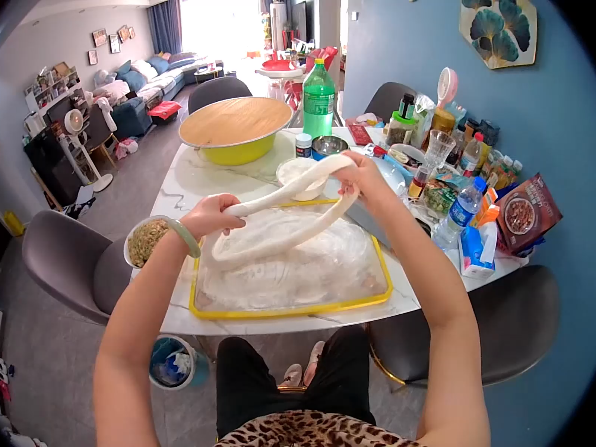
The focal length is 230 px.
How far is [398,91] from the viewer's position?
123.4 centimetres

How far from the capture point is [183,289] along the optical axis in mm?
463

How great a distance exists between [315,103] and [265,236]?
1.464 feet

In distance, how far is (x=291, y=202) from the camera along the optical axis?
60.5cm

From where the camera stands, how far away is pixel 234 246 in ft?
1.690

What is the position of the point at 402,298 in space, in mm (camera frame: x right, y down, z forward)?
(235, 165, 451)

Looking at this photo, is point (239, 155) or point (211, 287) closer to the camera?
point (211, 287)

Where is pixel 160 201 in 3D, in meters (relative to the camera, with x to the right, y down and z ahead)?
(-0.441, -0.071, 0.638)

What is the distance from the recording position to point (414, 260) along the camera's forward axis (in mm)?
315

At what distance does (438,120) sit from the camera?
720 mm

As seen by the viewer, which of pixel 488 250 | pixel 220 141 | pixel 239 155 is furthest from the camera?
pixel 239 155

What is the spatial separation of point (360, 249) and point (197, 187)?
0.514 m

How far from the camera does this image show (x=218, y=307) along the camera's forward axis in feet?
1.381

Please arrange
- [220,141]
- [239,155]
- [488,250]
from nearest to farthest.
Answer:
[488,250] < [220,141] < [239,155]

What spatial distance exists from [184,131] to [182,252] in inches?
20.27

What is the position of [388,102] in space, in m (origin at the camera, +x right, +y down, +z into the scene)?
(0.608, -0.788, 1.268)

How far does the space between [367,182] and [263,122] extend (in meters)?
0.470

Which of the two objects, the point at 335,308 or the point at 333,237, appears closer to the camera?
the point at 335,308

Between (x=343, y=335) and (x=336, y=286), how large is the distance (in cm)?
28.4

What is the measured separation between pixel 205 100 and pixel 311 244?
811 millimetres

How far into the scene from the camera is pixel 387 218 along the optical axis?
348 mm

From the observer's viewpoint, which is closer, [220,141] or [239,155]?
[220,141]

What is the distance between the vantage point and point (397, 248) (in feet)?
1.134
